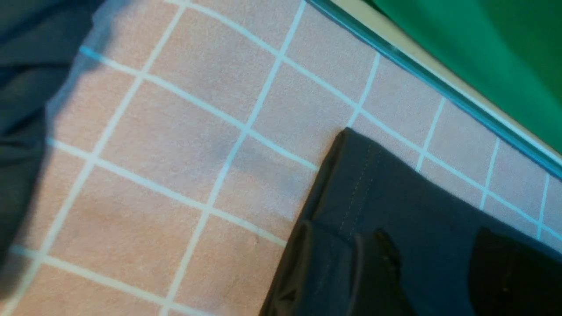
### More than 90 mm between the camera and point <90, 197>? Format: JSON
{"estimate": true}

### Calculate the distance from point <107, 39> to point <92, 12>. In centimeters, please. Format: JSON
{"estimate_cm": 1.1}

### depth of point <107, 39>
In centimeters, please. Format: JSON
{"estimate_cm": 16.4}

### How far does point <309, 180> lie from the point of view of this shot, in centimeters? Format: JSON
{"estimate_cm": 18.8}

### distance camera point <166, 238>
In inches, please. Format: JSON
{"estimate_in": 6.3}

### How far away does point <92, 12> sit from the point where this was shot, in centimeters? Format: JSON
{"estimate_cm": 16.0}

